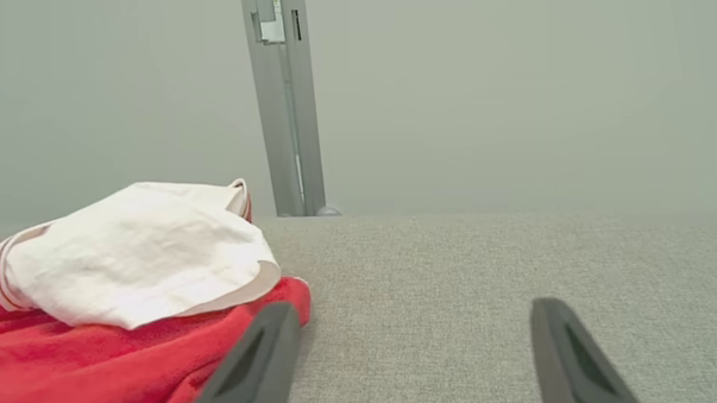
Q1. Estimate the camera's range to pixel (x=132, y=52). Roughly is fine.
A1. 788mm

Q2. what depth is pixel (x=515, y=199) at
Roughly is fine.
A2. 810mm

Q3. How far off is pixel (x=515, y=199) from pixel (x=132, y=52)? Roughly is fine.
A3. 542mm

